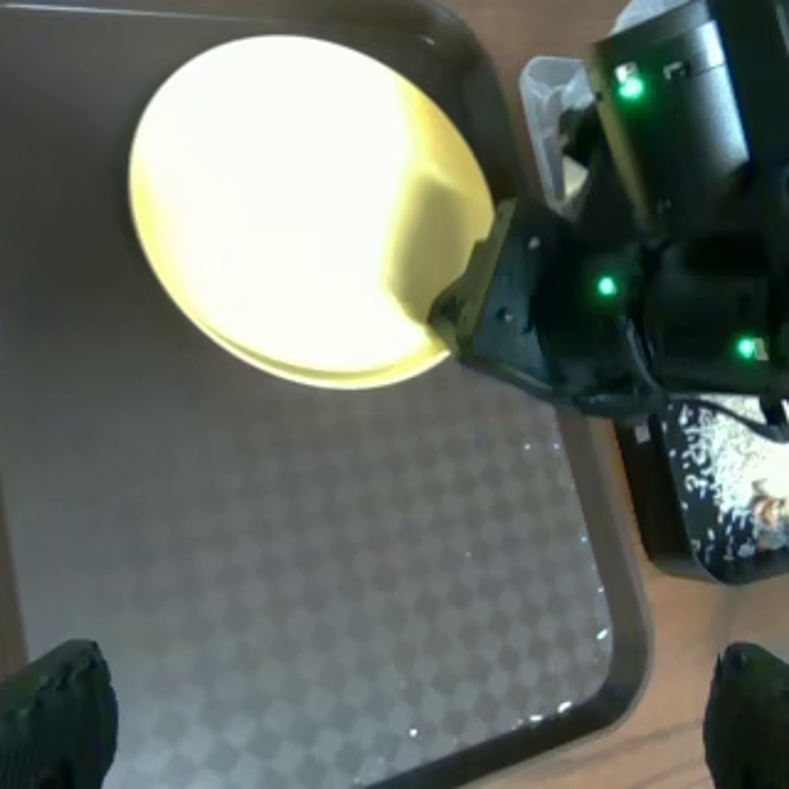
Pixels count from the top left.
gripper tip distance to the yellow plate near (309,186) (centimeters) = 33.9
